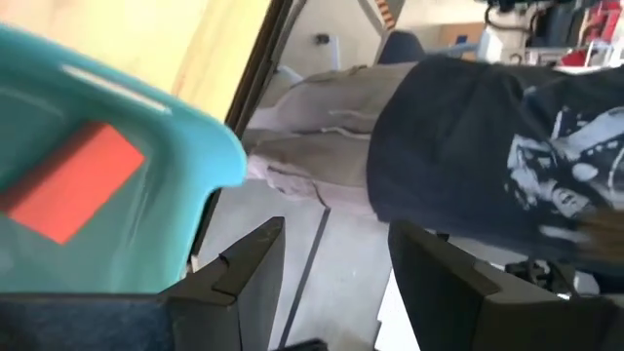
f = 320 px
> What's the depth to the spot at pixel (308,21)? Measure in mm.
around 1414 mm
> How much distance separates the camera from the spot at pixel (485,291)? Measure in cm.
around 6.1 cm
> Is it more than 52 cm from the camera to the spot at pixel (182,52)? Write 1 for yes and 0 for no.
0
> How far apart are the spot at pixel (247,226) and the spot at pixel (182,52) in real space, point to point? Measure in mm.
around 1044 mm
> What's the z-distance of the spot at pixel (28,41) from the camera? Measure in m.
around 0.109 m
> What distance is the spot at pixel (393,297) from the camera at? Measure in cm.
around 249.3 cm
